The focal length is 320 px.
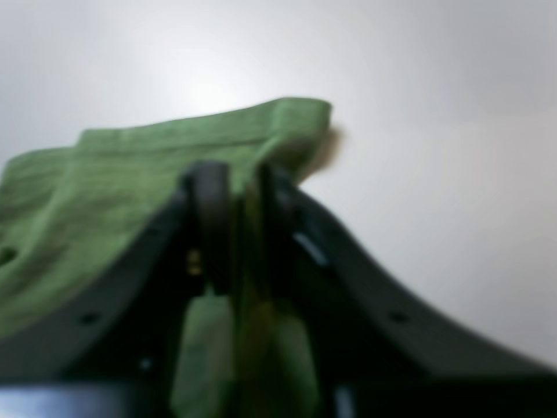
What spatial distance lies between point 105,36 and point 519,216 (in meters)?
0.169

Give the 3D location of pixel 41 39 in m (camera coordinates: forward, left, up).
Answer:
(0.145, 0.116, 0.083)

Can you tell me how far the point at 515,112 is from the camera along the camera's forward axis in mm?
97

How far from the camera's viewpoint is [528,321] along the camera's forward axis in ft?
0.281

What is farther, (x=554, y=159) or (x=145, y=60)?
(x=145, y=60)

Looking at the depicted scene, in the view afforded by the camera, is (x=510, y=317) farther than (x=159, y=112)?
No

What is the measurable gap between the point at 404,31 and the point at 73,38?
14.3cm

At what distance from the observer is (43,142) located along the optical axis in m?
0.132

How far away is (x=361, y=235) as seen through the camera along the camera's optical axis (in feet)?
0.320

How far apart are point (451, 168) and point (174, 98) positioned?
0.099m

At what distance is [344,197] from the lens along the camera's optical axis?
3.98 inches

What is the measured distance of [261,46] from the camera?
11.8 cm

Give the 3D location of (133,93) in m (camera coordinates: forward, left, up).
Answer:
(0.126, 0.060, 0.048)

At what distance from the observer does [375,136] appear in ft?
0.338

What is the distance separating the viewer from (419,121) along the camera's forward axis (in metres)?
0.101

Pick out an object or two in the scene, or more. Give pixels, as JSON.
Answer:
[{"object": "t-shirt", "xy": [106, 197]}]

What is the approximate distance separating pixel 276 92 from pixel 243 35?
2.9cm
